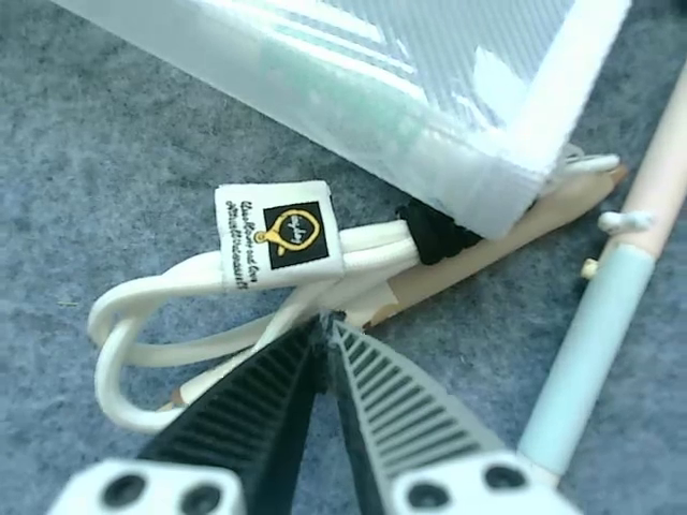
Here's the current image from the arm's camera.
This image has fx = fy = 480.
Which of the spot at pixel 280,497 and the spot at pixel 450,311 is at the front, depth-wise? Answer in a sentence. Pretty sure it's the spot at pixel 280,497.
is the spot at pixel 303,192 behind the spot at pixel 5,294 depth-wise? no
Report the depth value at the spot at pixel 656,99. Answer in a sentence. The depth is 13.2 centimetres.
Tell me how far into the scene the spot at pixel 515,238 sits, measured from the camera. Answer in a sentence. I'd say 12.7 centimetres.
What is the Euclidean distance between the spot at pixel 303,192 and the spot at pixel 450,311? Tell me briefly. Close to 5.2 centimetres.
